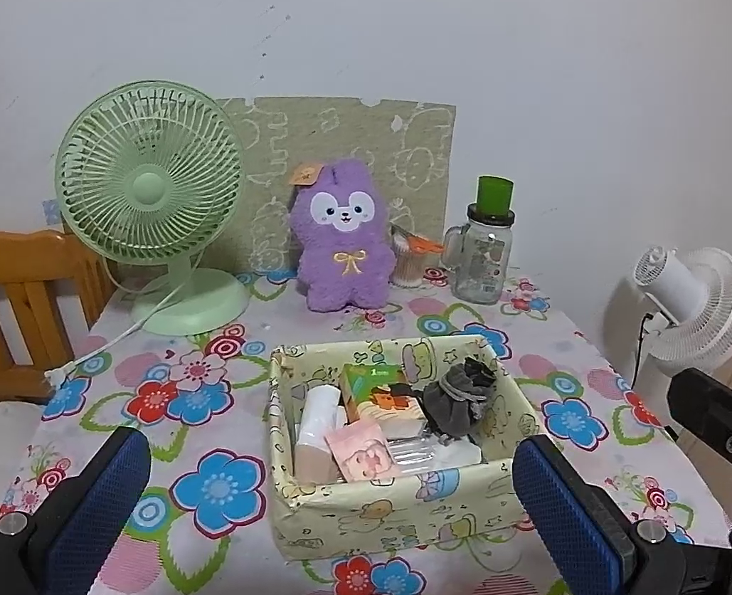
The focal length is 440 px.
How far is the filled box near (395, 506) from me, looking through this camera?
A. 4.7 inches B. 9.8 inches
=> B
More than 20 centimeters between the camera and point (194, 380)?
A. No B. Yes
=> B
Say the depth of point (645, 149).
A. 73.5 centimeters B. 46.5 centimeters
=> A
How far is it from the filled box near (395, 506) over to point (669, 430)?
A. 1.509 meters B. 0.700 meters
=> A
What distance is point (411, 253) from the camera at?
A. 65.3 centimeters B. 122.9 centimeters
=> A
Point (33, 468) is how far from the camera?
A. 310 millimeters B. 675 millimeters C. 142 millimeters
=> A
